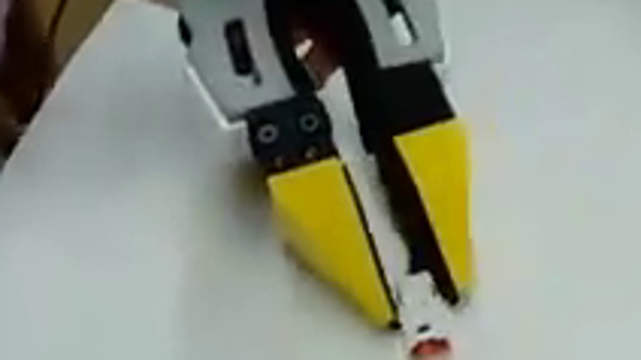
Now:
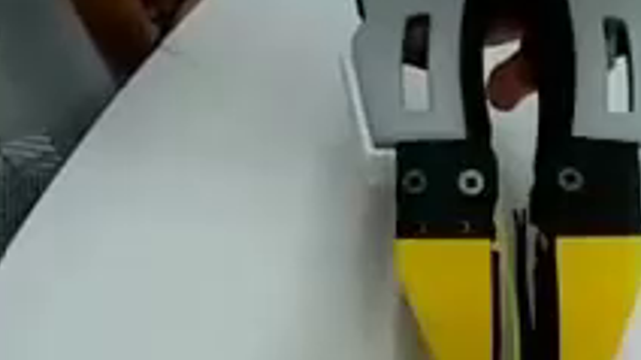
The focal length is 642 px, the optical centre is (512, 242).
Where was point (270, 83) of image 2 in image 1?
[141, 113]
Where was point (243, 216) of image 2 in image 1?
[135, 223]
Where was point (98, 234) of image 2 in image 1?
[9, 277]
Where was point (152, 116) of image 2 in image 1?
[41, 170]
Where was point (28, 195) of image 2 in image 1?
out of view
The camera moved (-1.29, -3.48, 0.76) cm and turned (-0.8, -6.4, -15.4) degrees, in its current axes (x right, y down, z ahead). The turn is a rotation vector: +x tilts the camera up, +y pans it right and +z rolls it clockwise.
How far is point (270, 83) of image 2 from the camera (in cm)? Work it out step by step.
In image 1: (141, 113)
Lens distortion: too large to triangulate
Depth by eye ≈ 29.0 cm
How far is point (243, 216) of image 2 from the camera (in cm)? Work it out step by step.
In image 1: (135, 223)
Lens distortion: too large to triangulate
Depth by eye ≈ 21.7 cm
